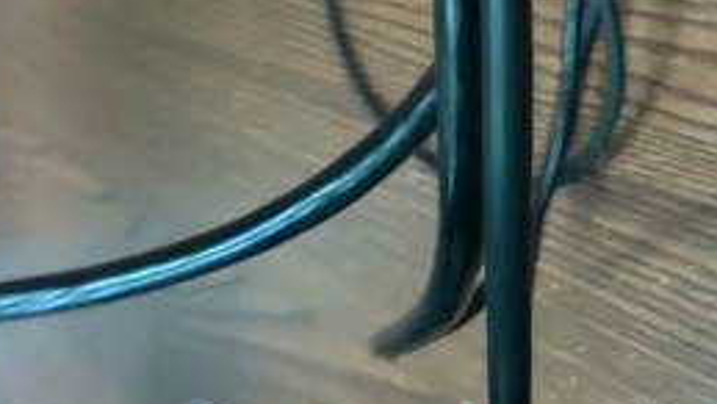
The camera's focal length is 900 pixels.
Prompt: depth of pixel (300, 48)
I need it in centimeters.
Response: Around 31.8 cm.

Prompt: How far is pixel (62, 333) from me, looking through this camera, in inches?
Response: Around 23.2 in.

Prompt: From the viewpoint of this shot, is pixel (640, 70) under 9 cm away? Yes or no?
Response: No.

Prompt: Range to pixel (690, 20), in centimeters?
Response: Around 19.1 cm.

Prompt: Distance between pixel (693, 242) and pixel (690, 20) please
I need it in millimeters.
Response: Around 52 mm.

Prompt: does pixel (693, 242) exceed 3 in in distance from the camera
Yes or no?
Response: Yes.

